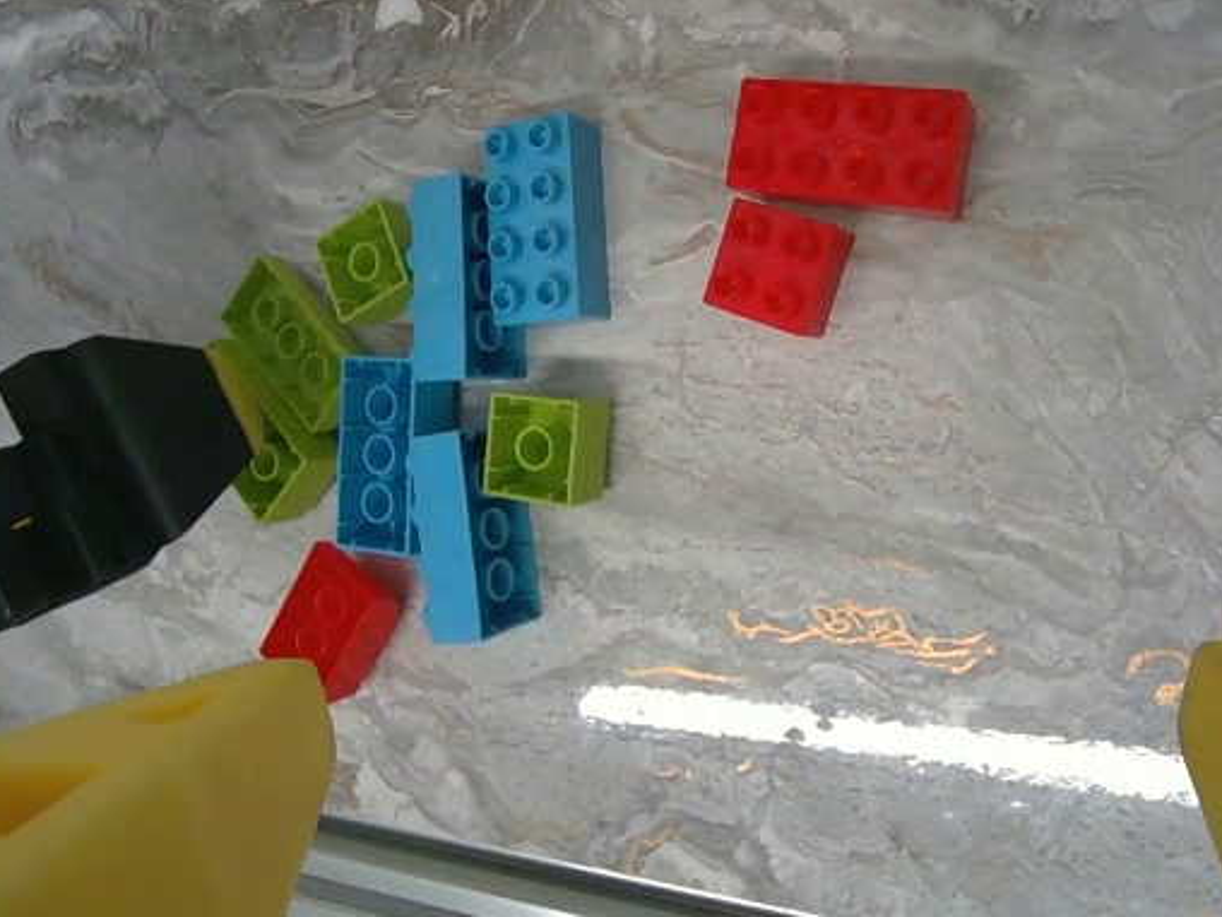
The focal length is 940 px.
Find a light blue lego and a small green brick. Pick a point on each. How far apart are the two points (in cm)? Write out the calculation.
Light blue lego: pixel (477, 537), depth ≈ 28.6 cm
Small green brick: pixel (544, 446), depth ≈ 29.2 cm
Offset across the image ≈ 3.3 cm
Depth offset = 29.2 − 28.6 = 0.6 cm
Distance = √(offset across the image² + depth offset²) = √(3.3² + 0.6²) = 3.4 cm
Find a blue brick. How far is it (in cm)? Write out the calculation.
Position in the image: (540, 160)
Edge pixels: (541, 117), (551, 321)
Size in pixels = √((551 − 541)² + (321 − 117)²) = 204 px
True size ≈ 6.3 cm
Depth = focal length × true size / size in pixels = 940 × 6.3 / 204 = 29.0 cm
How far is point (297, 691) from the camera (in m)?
0.088
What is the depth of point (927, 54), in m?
0.265
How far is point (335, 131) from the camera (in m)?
0.347
